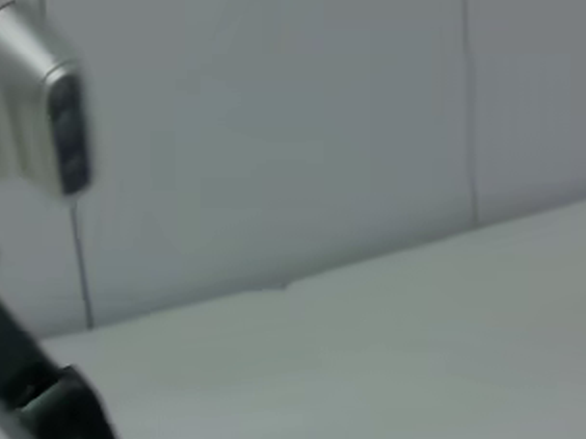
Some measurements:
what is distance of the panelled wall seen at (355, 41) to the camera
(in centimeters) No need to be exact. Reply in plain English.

The camera sees the panelled wall seen at (355, 41) at a depth of 99 cm.

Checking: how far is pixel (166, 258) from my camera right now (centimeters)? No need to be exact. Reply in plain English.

The distance from the camera to pixel (166, 258) comes out to 94 cm.

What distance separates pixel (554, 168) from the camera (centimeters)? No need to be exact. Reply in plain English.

Along the camera's viewing axis, pixel (554, 168) is 112 cm out.

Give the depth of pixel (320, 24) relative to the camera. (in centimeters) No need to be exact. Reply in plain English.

From the lens, pixel (320, 24) is about 97 cm away.

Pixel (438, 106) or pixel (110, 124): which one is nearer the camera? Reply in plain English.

Between pixel (438, 106) and pixel (110, 124), the one more in the foreground is pixel (110, 124).

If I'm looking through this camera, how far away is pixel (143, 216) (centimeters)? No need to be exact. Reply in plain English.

Along the camera's viewing axis, pixel (143, 216) is 92 cm out.

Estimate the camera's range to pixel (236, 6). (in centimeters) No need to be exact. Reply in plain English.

Seen from the camera, pixel (236, 6) lies at a depth of 93 cm.

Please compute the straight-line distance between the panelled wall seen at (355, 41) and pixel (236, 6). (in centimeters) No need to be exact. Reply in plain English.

As the crow flies, the panelled wall seen at (355, 41) to pixel (236, 6) is 11 cm.

